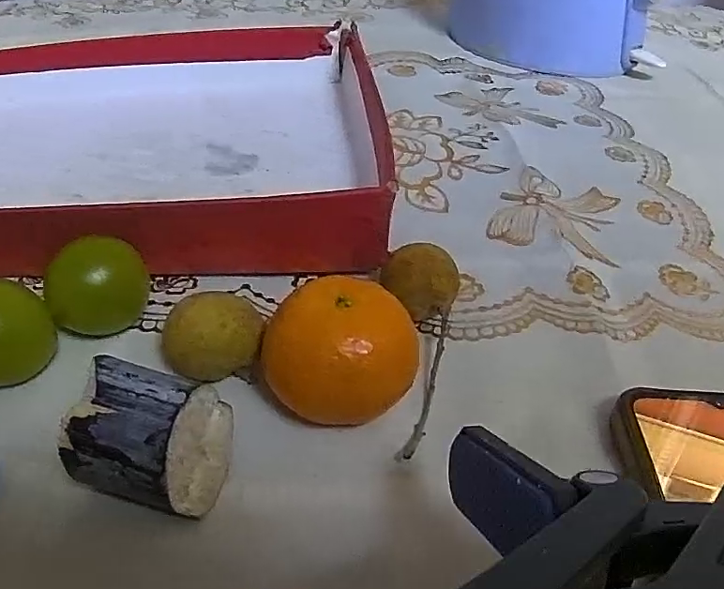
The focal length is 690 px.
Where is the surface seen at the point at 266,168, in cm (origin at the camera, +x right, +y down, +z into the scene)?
(-4.3, -5.8, 31.9)

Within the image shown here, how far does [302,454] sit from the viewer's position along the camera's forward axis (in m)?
0.192

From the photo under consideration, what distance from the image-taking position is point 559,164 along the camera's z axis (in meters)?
0.342

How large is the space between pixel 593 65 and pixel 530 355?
314 mm

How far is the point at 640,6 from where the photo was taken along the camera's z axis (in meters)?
0.443

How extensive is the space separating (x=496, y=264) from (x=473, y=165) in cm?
8.3

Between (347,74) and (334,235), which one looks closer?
(334,235)

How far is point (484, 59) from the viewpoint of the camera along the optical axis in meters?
0.480

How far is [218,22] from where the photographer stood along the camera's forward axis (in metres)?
0.524

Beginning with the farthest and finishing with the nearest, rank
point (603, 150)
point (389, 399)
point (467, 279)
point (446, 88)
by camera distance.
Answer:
1. point (446, 88)
2. point (603, 150)
3. point (467, 279)
4. point (389, 399)

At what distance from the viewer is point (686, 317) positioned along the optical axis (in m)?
0.252

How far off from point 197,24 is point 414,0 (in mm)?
199

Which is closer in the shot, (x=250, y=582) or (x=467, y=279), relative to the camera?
(x=250, y=582)

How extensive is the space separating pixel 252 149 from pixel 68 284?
0.489 ft

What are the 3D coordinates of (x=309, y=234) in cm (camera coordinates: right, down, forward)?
(-1.8, -2.1, 24.5)

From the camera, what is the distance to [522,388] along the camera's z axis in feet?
0.713

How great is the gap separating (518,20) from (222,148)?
248mm

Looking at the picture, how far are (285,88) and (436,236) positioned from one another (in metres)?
0.159

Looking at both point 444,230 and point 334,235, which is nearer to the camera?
point 334,235

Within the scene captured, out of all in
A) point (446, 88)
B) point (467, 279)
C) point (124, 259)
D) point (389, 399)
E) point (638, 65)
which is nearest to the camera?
point (389, 399)

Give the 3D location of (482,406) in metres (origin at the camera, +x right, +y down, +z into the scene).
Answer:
(0.037, 0.034, 0.211)

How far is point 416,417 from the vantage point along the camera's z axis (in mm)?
206

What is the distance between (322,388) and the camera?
18.7 cm
